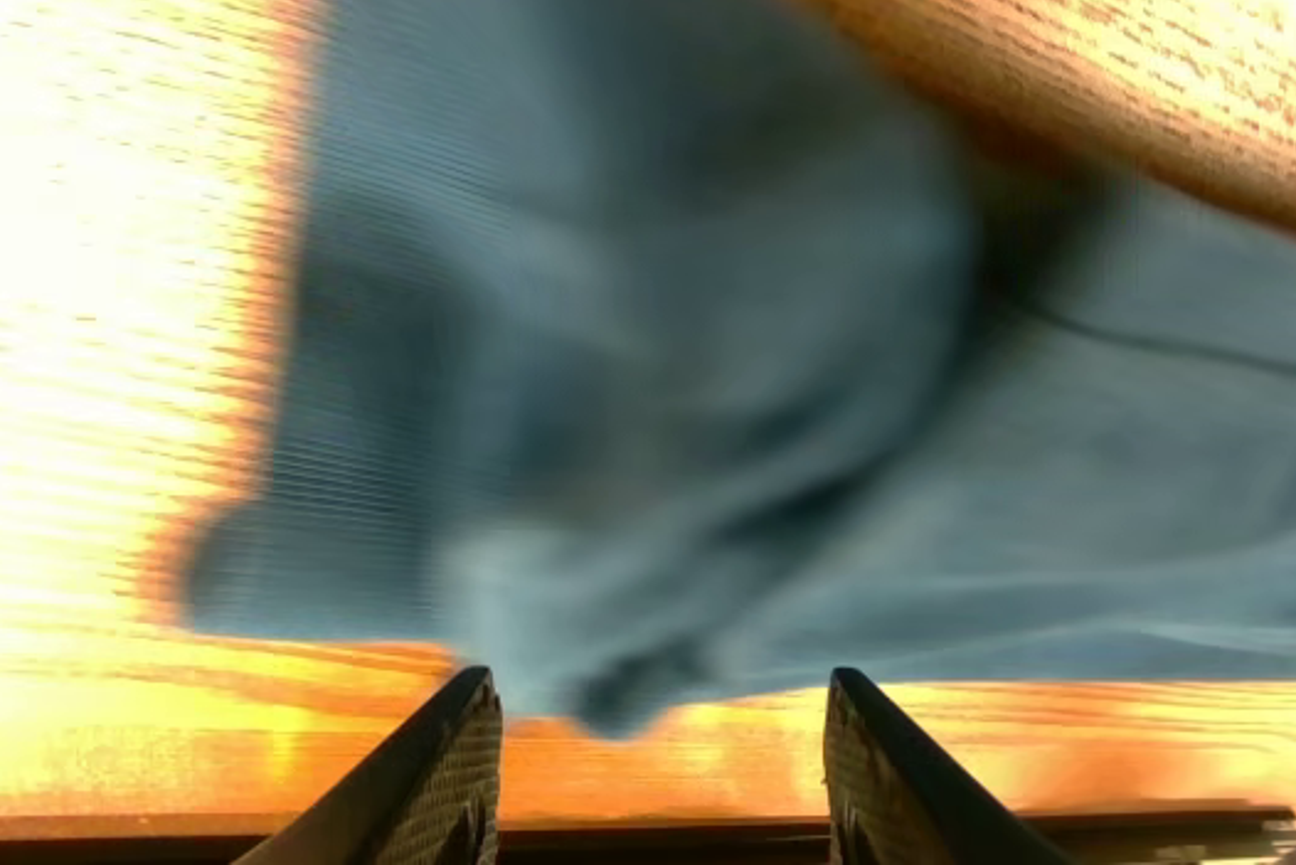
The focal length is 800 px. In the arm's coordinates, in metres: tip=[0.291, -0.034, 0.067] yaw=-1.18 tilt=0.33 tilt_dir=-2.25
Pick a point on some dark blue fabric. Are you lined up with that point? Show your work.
Dark blue fabric: pixel (774, 400)
Going straight down, the gripper lands at: (597, 312)
Offset right in the picture ≈ 0.038 m
Offset up in the picture ≈ -0.028 m
Picture right, in the arm's axes = (cos(yaw), sin(yaw)) = (cos(-1.18), sin(-1.18)) = (0.381, -0.925)
Picture up, in the arm's axes = (-sin(yaw), cos(yaw)) = (0.925, 0.381)
Move = offset right × picture right + offset up × picture up = 0.038 × (0.381, -0.925) + (-0.028) × (0.925, 0.381) = (-0.011, -0.046) m
New position = tip + move = (0.291, -0.034) + (-0.011, -0.046) = (0.280, -0.080) m
Distance to move = √((-0.011)² + (-0.046)²) = 0.047 m
Lined up (within 0.02 m)? 0.047 ≥ 0.02, so no
